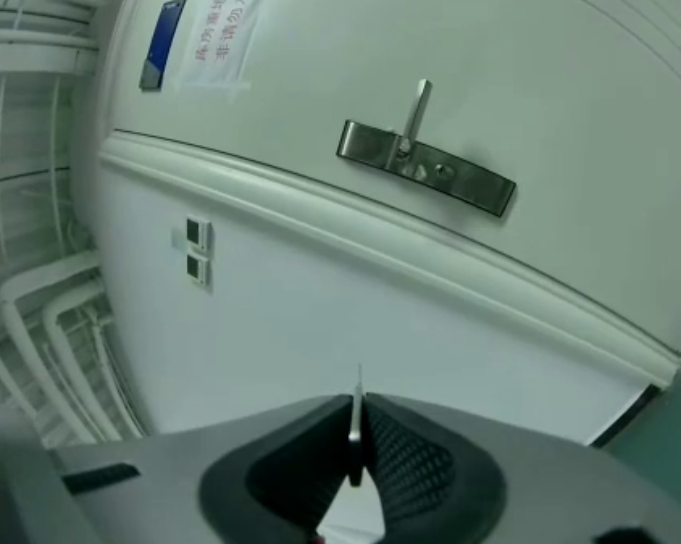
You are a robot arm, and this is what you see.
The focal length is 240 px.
I need the actual distance from pixel <231, 333> to pixel <208, 357>, not the on-screen one. Roughly is fine. Don't use digits.
eight inches

Find the distance between pixel <544, 263> and the camera. Roughly is fine. Don't use digits.
fifteen inches

Is pixel <394, 118> located more distant from the camera compared to pixel <208, 357>?
no

